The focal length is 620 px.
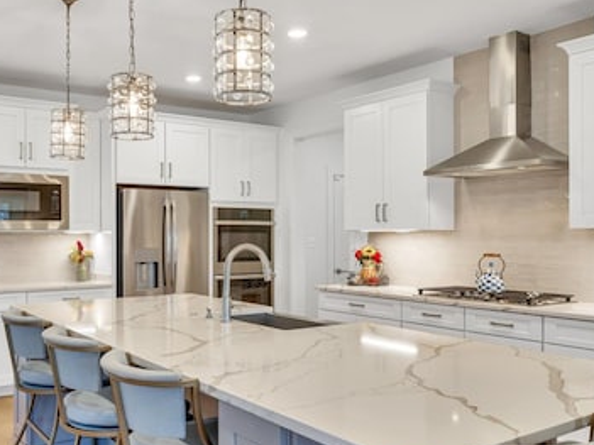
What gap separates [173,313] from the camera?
325 cm

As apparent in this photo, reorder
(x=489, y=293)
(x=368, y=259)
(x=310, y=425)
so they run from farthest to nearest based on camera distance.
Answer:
(x=368, y=259) → (x=489, y=293) → (x=310, y=425)

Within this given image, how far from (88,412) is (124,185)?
130 inches

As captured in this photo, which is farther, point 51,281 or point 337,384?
point 51,281

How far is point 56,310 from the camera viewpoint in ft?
10.7

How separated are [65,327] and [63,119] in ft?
4.31

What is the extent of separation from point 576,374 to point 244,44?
4.90 feet

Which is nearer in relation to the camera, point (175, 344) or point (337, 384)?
point (337, 384)

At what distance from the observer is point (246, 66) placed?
2.11 metres

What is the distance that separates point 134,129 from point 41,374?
49.6 inches

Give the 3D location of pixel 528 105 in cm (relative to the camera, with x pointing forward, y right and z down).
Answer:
(435, 155, -78)

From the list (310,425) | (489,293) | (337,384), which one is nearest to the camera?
(310,425)

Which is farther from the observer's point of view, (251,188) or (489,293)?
(251,188)

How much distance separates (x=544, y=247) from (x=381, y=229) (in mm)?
1217

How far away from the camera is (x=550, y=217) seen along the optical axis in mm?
4243

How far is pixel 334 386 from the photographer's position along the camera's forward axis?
1.78m

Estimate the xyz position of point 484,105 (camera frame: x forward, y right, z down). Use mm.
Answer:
(4642, 1343, -840)

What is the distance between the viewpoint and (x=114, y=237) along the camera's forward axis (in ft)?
17.5

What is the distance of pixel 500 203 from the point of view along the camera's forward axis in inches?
179

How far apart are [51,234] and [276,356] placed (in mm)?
3994

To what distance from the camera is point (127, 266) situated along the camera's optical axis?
5.31 metres

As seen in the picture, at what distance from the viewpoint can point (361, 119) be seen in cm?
514

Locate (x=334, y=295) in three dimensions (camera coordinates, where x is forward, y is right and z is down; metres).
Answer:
(5.00, 0.29, 0.58)
